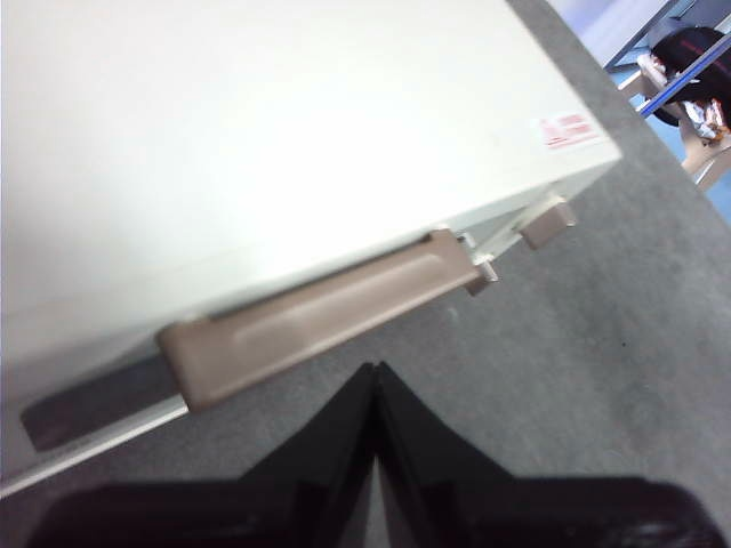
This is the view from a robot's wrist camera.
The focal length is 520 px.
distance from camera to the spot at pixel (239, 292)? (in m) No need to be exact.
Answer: Approx. 0.16 meters.
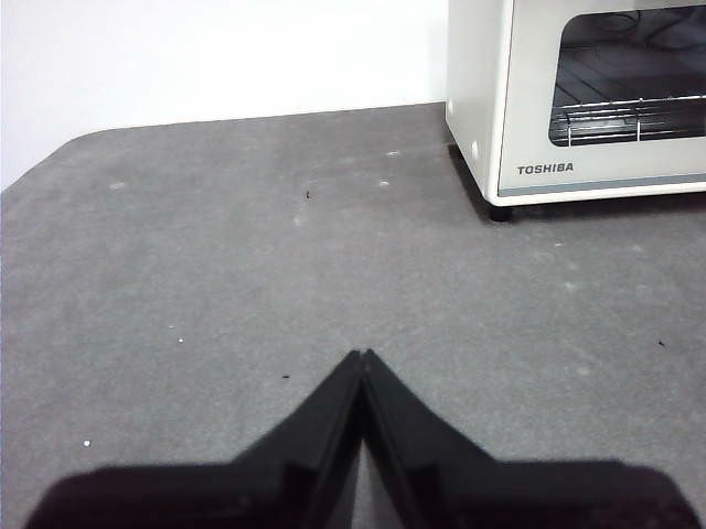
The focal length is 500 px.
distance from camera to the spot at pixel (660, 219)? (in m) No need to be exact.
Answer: Approx. 0.40 meters.
